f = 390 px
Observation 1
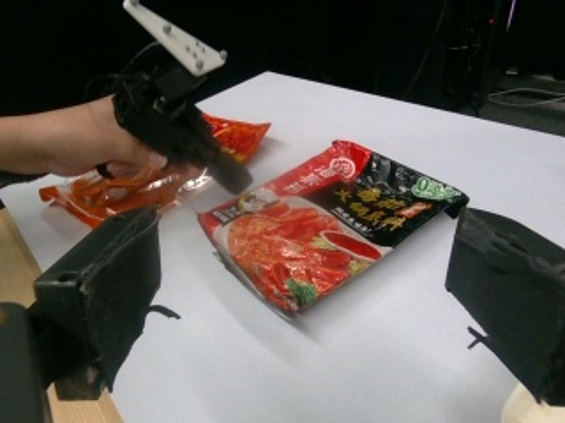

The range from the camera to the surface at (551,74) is 1971 mm.
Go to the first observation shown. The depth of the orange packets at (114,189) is 425 mm.
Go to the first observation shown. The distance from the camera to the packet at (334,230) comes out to 325 mm.
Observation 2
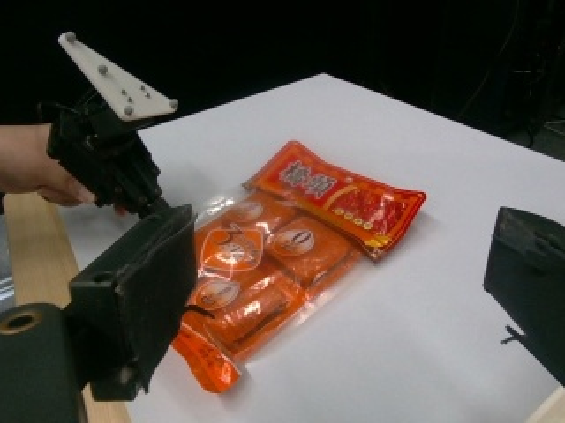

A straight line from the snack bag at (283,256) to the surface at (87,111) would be 193 mm long.
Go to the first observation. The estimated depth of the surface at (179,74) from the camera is 301 mm.
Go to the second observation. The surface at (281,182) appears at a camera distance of 396 mm.
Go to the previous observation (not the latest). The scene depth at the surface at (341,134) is 504 mm.
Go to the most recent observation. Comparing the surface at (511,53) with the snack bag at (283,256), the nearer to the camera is the snack bag at (283,256).
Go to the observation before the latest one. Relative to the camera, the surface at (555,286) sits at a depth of 68 mm.
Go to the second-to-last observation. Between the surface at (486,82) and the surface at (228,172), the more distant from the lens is the surface at (486,82).
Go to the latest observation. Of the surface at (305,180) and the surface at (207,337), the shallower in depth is the surface at (207,337).
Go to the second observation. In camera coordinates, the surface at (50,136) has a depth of 316 mm.
